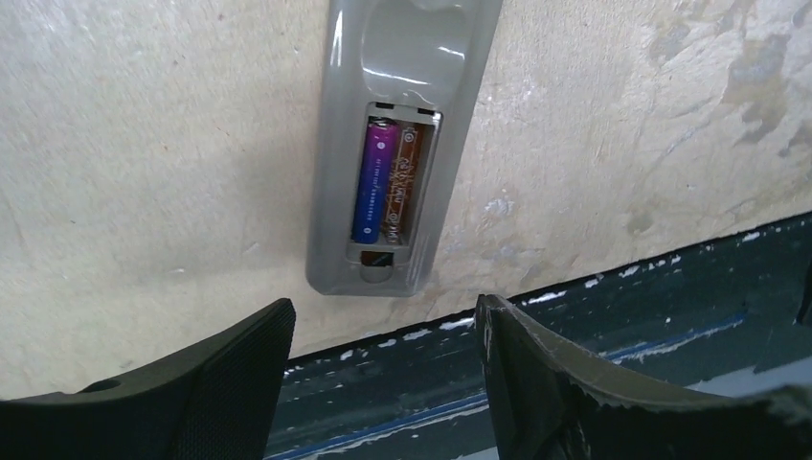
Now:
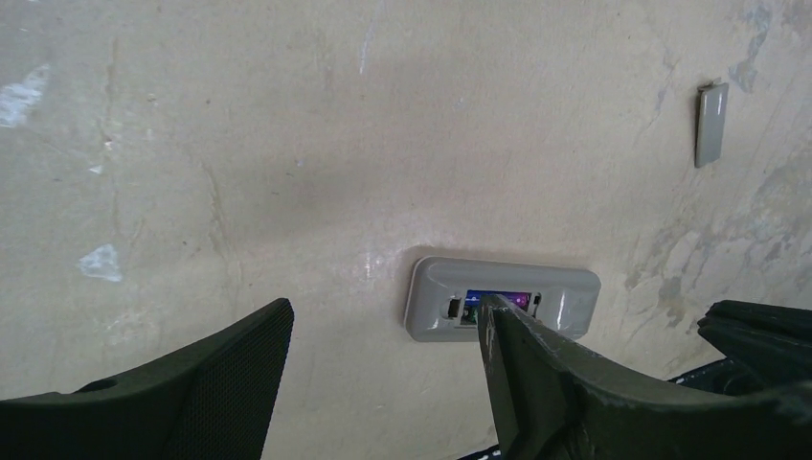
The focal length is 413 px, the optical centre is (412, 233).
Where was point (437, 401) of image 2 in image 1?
[280, 263]
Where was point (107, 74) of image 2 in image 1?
out of view
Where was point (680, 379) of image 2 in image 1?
[752, 235]
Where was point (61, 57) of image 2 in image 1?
out of view
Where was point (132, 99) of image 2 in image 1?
out of view
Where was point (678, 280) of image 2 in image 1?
[781, 42]
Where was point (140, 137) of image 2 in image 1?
out of view
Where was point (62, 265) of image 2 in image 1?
out of view
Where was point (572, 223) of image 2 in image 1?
out of view
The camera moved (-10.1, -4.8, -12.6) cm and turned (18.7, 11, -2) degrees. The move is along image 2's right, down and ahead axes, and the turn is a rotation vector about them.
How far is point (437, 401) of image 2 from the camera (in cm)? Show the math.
In image 1: (280, 263)
Lens distortion: small
Without the rotation = (280, 263) rotated by (-18.7, -11, 2) degrees = (165, 410)
Disparity in x = 165 − 437 = -272 px
Pixels from centre = 165 − 412 = -247 px
Depth = (focal length × move right − pixels from centre × move ahead) ÷ disparity = (413 × (-10.1) − (-247) × (-12.6)) ÷ (-272) = (-4171.3 − 3112.2) ÷ (-272) = -7283.5 ÷ (-272) = 26.8 cm
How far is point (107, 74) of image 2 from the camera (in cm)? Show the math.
In image 1: out of view, so can't triangulate
Estimated depth ≈ 16.6 cm
